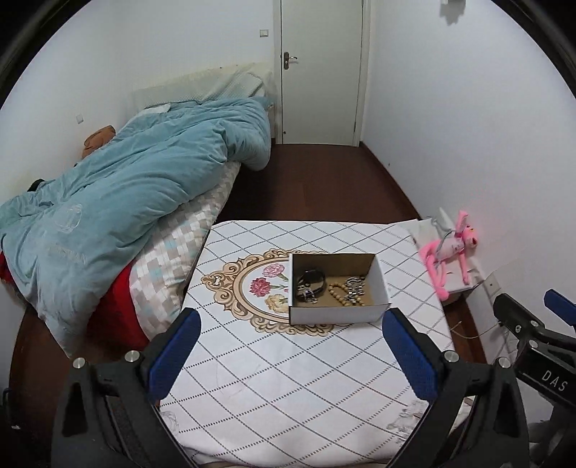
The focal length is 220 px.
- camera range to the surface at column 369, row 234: 57.3 centimetres
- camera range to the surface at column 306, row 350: 36.0 centimetres
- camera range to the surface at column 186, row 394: 28.6 centimetres
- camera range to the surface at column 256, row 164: 114.8 centimetres
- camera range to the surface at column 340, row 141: 223.1 centimetres
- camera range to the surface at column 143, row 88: 152.0 centimetres
